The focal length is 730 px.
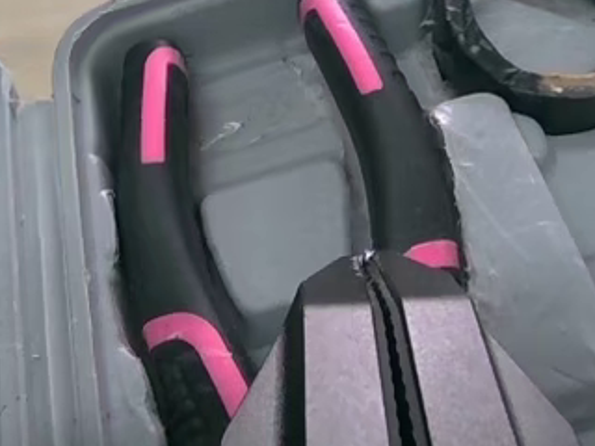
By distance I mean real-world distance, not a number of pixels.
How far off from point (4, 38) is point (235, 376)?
0.115 meters

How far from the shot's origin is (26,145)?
137mm

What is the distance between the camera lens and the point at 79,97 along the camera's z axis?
0.460 ft

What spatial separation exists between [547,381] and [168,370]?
55 mm

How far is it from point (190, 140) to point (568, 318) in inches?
2.96

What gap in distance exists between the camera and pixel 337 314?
0.076m

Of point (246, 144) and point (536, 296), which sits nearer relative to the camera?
point (536, 296)

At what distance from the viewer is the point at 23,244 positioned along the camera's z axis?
0.126 meters

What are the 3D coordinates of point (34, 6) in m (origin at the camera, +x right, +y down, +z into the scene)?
(-0.066, -0.054, 0.182)

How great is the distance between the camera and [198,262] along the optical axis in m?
0.122

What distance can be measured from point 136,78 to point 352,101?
0.043 m

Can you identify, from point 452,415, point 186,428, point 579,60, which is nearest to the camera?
point 452,415

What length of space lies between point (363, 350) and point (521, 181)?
0.192 feet

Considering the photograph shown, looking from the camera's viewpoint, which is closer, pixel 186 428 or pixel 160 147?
pixel 186 428

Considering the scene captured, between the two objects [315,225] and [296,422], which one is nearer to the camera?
[296,422]

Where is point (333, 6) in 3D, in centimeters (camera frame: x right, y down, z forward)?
(0.7, -4.0, 13.4)

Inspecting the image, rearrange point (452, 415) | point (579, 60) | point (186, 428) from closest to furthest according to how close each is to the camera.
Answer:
point (452, 415) < point (186, 428) < point (579, 60)

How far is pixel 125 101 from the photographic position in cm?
13.9

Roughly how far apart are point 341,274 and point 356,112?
0.044 m

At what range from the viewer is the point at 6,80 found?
14.3 cm

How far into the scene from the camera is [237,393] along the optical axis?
4.19 inches

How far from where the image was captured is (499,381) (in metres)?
0.070

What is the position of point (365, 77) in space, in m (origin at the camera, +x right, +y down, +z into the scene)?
(0.011, -0.025, 0.125)
